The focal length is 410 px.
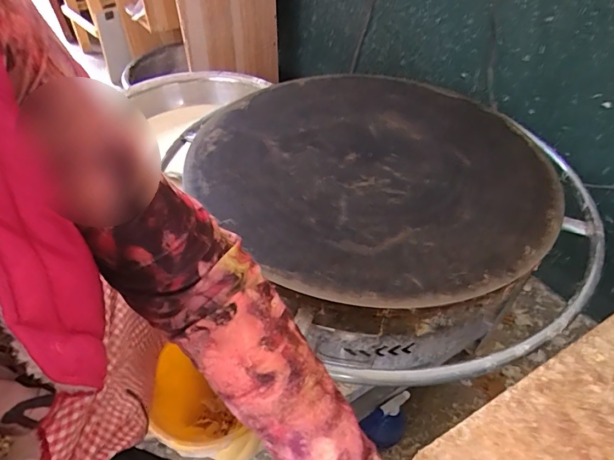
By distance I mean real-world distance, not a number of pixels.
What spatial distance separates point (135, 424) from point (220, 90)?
3.317 feet

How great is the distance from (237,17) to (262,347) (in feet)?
4.838

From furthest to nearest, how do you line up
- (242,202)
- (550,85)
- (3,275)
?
(550,85) → (242,202) → (3,275)

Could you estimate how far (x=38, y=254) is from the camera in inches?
8.08

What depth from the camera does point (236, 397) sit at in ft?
0.996

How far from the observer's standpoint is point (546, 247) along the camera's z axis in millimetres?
527

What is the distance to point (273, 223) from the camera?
1.851ft

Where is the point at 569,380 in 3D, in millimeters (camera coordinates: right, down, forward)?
(268, 153, 417)

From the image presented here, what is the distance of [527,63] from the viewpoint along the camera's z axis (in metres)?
0.873

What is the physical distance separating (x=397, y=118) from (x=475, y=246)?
1.051 feet

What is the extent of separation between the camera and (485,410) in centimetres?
39.9

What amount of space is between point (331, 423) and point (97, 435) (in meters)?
0.270

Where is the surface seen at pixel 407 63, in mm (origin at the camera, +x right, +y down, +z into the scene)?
(305, -507, 1249)

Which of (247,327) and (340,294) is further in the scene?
(340,294)

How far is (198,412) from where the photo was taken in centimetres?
86.2

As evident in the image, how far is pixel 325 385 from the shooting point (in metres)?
0.310

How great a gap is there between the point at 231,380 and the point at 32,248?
0.163 m

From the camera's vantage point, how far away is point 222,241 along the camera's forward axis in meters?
0.318

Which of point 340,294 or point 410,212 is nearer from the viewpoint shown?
point 340,294

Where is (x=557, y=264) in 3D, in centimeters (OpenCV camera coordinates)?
(64.8, 8.9, 105.8)

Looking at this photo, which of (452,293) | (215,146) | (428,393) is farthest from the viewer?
(428,393)

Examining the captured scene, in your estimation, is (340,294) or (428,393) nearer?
(340,294)

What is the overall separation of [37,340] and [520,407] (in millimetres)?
412
